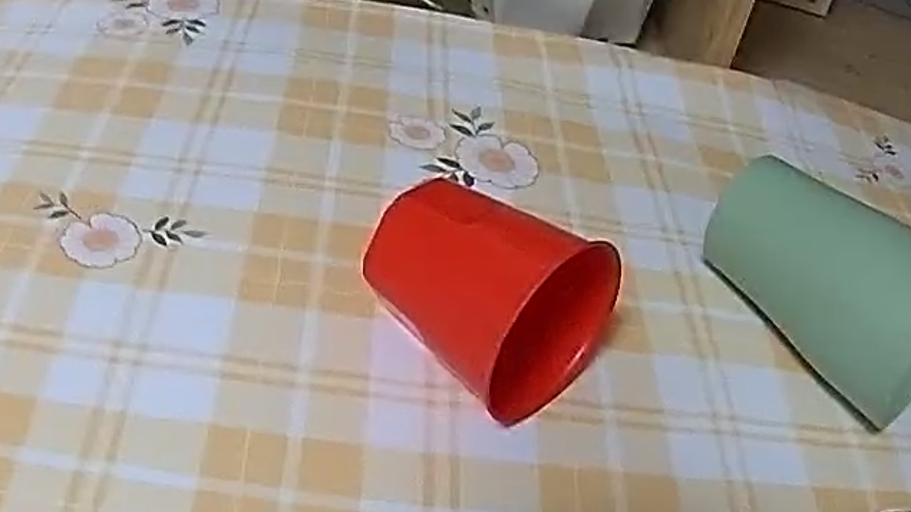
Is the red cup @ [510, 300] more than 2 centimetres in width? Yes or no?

Yes.

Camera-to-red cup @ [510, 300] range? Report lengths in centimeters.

25.1 centimetres.

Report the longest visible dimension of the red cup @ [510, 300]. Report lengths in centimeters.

8.7 centimetres.

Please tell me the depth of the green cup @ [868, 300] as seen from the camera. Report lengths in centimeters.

27.8 centimetres.

